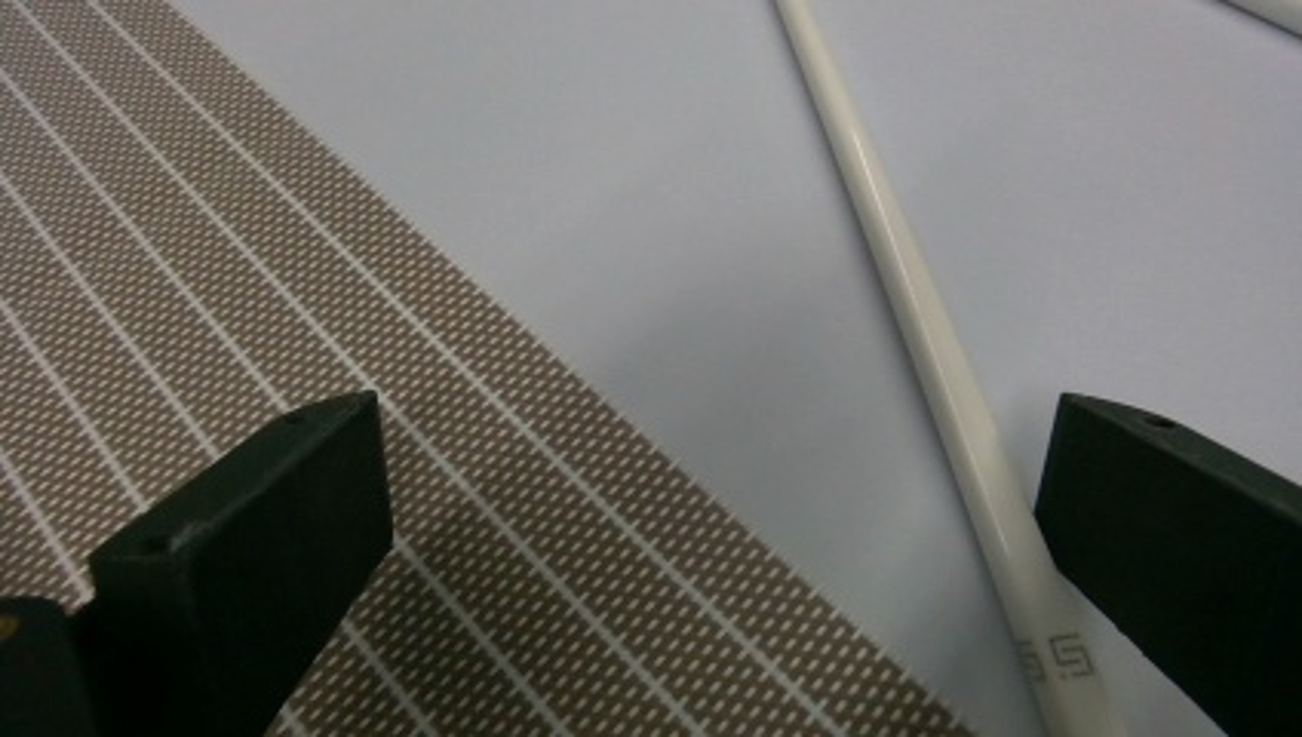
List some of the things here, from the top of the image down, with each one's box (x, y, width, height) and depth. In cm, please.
1. brown striped placemat: [0, 0, 967, 734], 12.5 cm
2. white plastic stick: [777, 0, 347, 737], 9.2 cm

